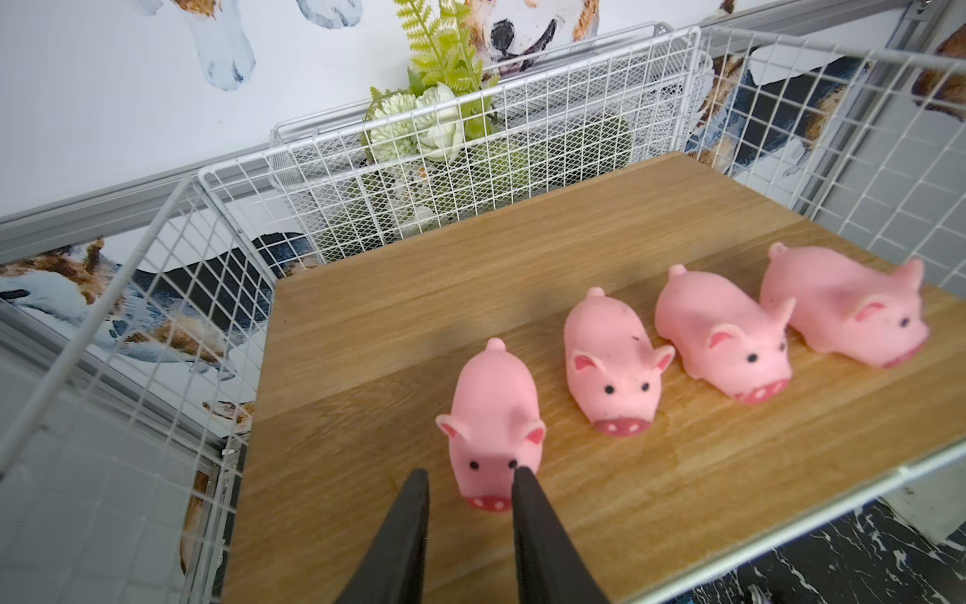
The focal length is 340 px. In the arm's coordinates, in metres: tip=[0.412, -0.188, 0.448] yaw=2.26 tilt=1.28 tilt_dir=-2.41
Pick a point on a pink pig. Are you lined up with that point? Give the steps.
Pink pig: pixel (857, 315)
Going straight down, the gripper lands at: (473, 486)
Offset right in the image ≈ 0.129 m
Offset up in the image ≈ 0.043 m
Image right, in the arm's axes = (cos(yaw), sin(yaw)) = (cos(2.26), sin(2.26)) = (-0.636, 0.772)
Image up, in the arm's axes = (-sin(yaw), cos(yaw)) = (-0.772, -0.636)
Move = offset right × image right + offset up × image up = 0.129 × (-0.636, 0.772) + 0.043 × (-0.772, -0.636) = (-0.115, 0.072) m
New position = tip + move = (0.412, -0.188) + (-0.115, 0.072) = (0.297, -0.116) m
Length of the move = √((-0.115)² + 0.072²) = 0.136 m
Lined up (within 0.02 m)? 0.136 ≥ 0.02, so no
